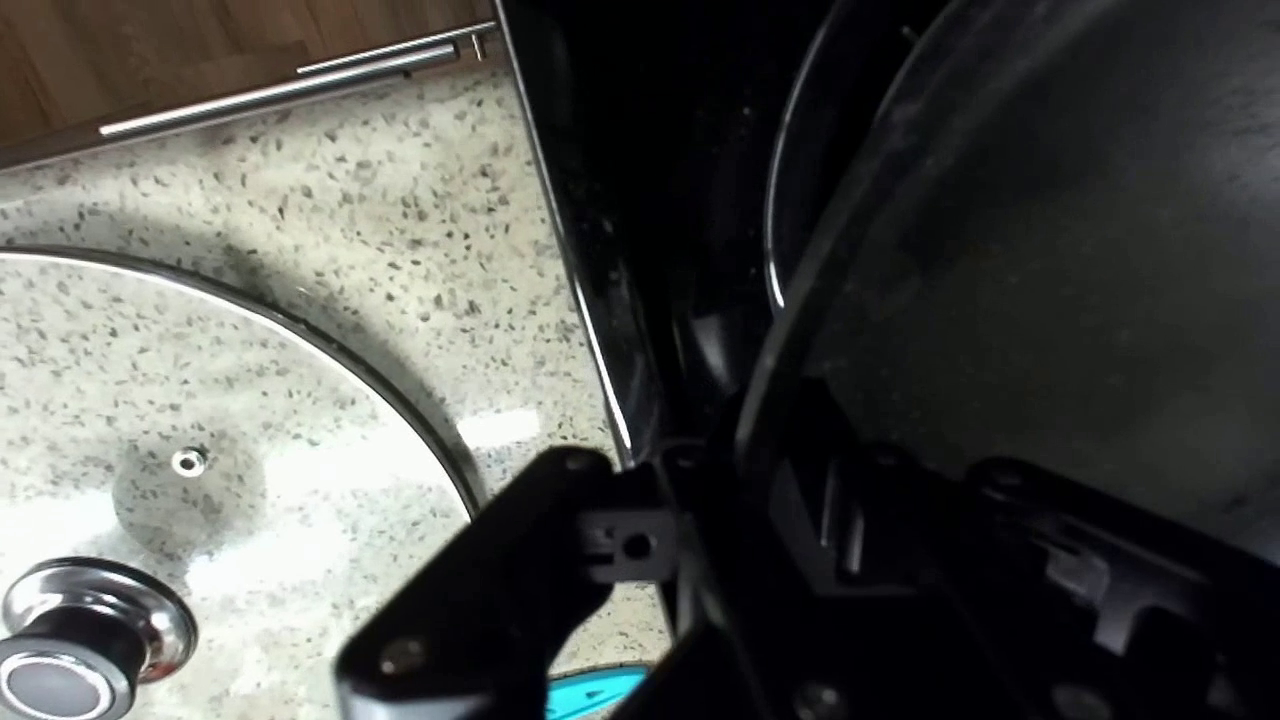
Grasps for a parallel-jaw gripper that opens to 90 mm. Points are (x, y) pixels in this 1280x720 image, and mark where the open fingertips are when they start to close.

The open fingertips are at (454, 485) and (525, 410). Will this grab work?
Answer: No

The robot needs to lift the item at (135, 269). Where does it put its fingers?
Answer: [[306, 363], [345, 310]]

